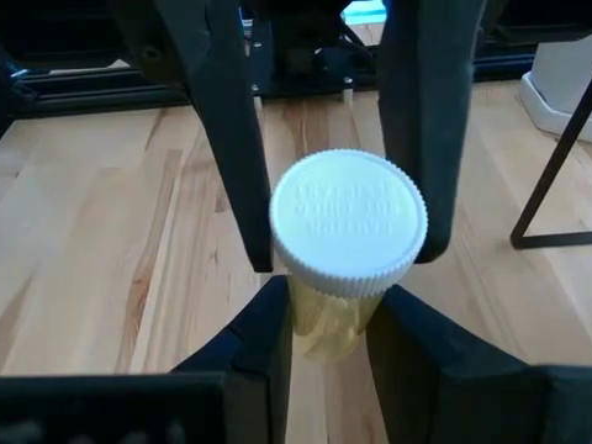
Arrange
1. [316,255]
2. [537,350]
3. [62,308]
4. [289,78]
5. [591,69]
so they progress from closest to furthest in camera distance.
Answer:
[316,255], [537,350], [62,308], [591,69], [289,78]

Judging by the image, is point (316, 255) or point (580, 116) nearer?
point (316, 255)

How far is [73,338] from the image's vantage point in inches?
11.31

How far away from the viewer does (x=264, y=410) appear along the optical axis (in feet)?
0.202

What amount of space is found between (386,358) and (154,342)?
23.9cm

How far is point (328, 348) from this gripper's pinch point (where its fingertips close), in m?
0.017

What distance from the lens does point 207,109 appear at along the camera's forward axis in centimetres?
9.1

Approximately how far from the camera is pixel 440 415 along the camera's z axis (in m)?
0.061

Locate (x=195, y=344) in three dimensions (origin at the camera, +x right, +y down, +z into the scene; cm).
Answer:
(-7.1, 8.6, 27.9)

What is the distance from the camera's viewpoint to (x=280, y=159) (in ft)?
1.325

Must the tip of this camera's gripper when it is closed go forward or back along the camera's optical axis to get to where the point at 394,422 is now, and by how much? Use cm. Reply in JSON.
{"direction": "back", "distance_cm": 2.8}

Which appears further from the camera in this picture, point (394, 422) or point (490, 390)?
point (394, 422)

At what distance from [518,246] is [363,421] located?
7.26 inches

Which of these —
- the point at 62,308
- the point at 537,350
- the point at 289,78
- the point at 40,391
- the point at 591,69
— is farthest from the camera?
the point at 289,78

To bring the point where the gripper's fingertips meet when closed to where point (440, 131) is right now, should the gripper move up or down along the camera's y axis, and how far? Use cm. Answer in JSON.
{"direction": "up", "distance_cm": 3.7}

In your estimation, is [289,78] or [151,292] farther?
[289,78]

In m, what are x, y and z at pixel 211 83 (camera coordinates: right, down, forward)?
(-0.019, -0.031, 0.090)

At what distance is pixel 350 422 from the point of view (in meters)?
0.240

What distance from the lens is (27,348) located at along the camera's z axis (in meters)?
0.284

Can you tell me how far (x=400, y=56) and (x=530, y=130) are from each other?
0.392 m

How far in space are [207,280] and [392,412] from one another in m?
0.249

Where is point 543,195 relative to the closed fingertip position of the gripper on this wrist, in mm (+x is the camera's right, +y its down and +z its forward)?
(159, -37, 163)

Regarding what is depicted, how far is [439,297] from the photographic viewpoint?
0.953ft

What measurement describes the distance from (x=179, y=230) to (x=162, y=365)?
0.400 feet

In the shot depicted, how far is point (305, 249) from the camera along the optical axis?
62mm

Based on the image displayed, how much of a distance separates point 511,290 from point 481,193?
0.328ft

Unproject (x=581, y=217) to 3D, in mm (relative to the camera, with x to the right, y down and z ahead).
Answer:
(235, -4, 329)
